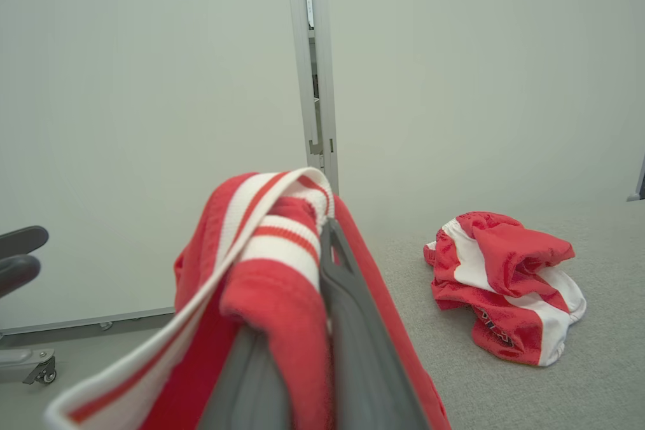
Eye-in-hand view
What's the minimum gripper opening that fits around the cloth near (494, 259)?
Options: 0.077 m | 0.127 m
0.127 m
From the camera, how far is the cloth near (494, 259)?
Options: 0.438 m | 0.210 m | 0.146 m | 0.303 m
0.303 m
